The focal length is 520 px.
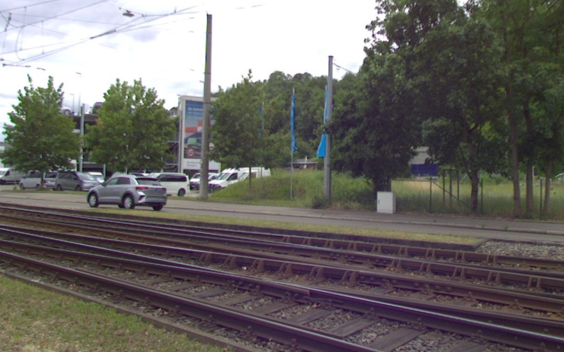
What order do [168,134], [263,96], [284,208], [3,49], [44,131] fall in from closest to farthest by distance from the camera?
[3,49], [284,208], [263,96], [168,134], [44,131]

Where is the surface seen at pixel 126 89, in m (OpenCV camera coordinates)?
(-11.34, -6.25, 38.47)

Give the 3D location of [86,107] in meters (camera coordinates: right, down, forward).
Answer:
(-22.70, -7.77, 61.33)

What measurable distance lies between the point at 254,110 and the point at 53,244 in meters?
20.6

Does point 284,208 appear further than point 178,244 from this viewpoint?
Yes

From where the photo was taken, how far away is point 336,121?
84.7ft

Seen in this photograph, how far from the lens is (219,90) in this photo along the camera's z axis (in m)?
32.8

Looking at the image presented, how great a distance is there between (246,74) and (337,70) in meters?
6.54

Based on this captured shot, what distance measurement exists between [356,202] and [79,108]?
1861 inches

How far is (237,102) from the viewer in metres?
30.1

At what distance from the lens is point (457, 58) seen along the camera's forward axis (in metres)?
17.1

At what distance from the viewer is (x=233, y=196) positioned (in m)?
35.9

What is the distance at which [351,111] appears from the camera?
25.5 metres

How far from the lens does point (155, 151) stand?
37241 millimetres

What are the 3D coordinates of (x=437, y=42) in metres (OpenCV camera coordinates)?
(5.51, -4.61, 17.94)

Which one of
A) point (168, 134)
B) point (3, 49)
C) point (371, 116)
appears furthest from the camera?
point (168, 134)

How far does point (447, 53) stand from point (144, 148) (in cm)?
2480

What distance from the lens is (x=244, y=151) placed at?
31.6 m

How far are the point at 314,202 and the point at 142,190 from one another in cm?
881

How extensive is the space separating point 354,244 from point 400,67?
1079 centimetres

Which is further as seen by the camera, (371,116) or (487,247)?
(371,116)

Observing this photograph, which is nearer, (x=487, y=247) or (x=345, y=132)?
(x=487, y=247)

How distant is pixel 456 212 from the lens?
22573 millimetres
